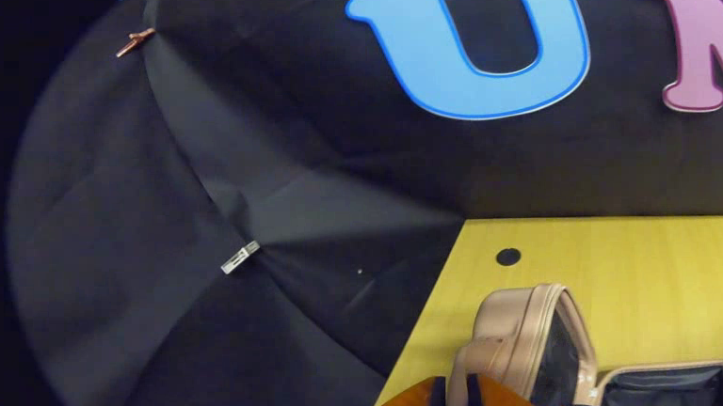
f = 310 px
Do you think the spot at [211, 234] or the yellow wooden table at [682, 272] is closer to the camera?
The yellow wooden table at [682, 272].
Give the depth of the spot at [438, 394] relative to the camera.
10.4 cm.
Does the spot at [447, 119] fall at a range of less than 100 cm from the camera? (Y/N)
Y.
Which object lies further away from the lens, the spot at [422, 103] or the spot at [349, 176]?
The spot at [349, 176].
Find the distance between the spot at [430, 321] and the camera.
50.6 cm.
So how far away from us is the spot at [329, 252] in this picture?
69.3 cm.
